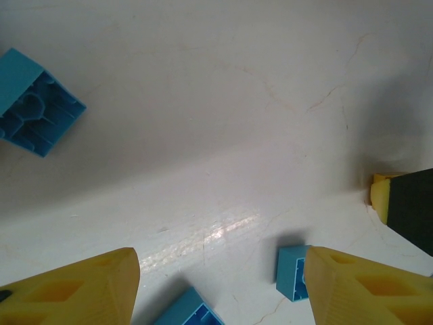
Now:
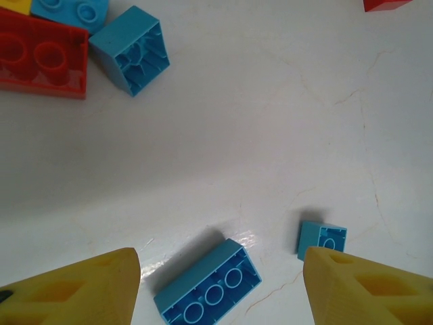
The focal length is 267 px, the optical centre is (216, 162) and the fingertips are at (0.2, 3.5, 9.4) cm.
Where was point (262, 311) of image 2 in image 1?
out of view
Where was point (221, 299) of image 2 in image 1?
out of view
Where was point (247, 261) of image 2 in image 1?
[211, 314]
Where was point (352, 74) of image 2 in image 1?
[329, 69]
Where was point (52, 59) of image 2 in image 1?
out of view
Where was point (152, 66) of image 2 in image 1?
[64, 113]
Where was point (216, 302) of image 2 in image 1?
out of view
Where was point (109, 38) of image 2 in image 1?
out of view
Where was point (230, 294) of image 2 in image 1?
out of view
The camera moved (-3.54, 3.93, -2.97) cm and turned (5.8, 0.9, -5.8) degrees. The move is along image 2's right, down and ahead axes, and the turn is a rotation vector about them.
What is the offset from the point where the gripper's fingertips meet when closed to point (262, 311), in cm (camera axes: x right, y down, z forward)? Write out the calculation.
Match in image 1: out of view, so can't triangulate
Depth by eye ≈ 20.9 cm
Right of the camera = (x − centre x) × depth ÷ focal length = (262 − 216) × 20.9 ÷ 267 = 3.6 cm
Down from the camera = (y − centre y) × depth ÷ focal length = (311 − 162) × 20.9 ÷ 267 = 11.7 cm
From the fingertips = (right, down, depth) − fingertips = (3.6, 11.7, 20.9) − (0.2, 3.5, 9.4) = (3.4, 8.2, 11.5) cm
Between the fingers? no
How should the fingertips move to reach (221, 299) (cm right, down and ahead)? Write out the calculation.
Match in image 1: out of view, so can't triangulate
Depth by eye ≈ 17.1 cm
Right of the camera = (x − centre x) × depth ÷ focal length = (221 − 216) × 17.1 ÷ 267 = 0.3 cm
Down from the camera = (y − centre y) × depth ÷ focal length = (299 − 162) × 17.1 ÷ 267 = 8.8 cm
From the fingertips = (right, down, depth) − fingertips = (0.3, 8.8, 17.1) − (0.2, 3.5, 9.4) = (0.1, 5.3, 7.7) cm
Between the fingers? no
